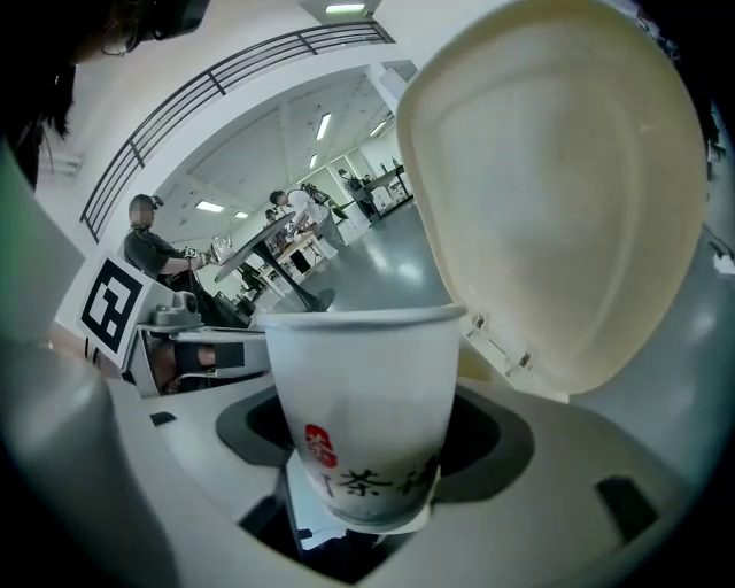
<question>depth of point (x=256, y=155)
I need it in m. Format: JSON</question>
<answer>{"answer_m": 2.75}</answer>
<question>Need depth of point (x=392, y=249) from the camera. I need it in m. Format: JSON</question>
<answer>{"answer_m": 1.52}</answer>
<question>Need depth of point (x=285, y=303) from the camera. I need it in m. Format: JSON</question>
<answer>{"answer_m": 2.13}</answer>
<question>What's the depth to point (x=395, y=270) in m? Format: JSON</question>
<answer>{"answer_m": 1.22}</answer>
